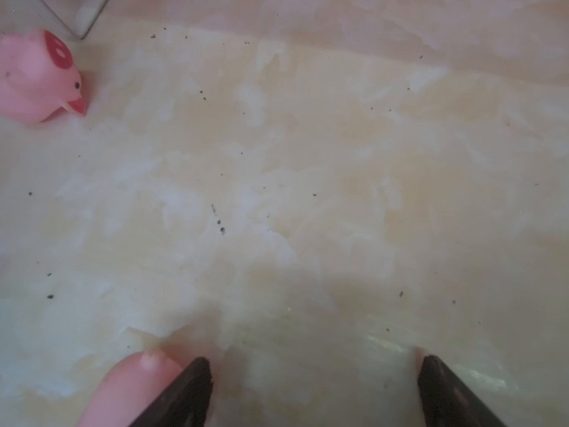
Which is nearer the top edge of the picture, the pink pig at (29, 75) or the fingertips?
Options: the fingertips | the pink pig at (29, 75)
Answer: the pink pig at (29, 75)
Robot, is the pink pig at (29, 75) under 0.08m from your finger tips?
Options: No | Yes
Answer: No
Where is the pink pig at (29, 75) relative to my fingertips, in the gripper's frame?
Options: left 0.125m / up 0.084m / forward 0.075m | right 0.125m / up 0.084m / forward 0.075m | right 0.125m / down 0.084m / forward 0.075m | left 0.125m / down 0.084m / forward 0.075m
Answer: left 0.125m / up 0.084m / forward 0.075m
